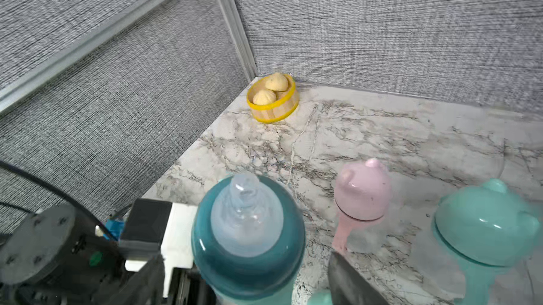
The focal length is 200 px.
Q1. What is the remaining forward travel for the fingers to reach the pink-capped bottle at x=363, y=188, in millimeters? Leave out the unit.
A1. 139

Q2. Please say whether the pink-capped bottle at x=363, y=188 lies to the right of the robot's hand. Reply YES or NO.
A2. YES

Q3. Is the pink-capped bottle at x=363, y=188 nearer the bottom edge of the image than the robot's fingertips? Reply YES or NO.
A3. NO

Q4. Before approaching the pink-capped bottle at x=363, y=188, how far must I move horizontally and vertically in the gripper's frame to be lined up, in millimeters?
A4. 140 right, 59 down

